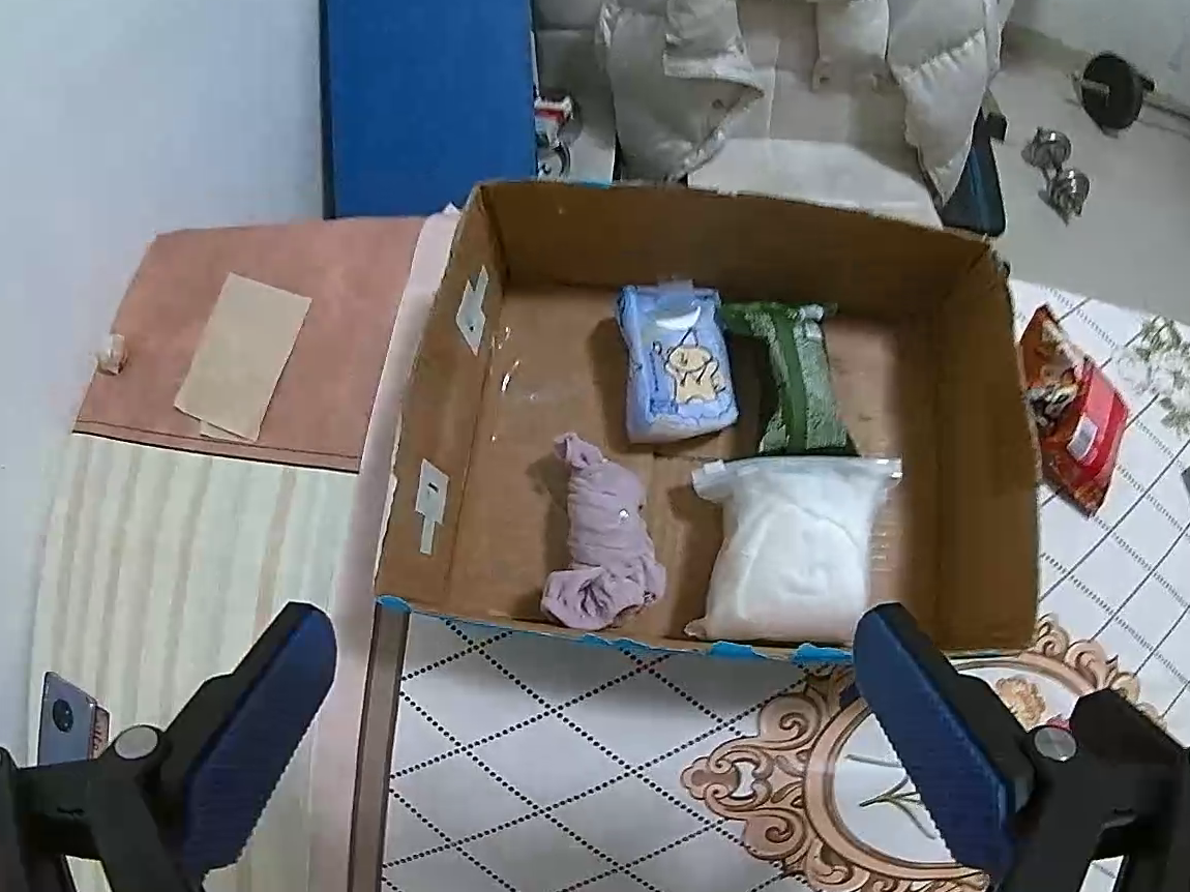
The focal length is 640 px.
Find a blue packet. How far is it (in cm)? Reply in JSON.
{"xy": [681, 394], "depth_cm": 38.5}
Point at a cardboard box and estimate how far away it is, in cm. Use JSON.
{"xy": [521, 361], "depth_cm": 42.7}
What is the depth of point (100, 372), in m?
0.451
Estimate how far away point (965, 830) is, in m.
0.062
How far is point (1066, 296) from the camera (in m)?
0.440
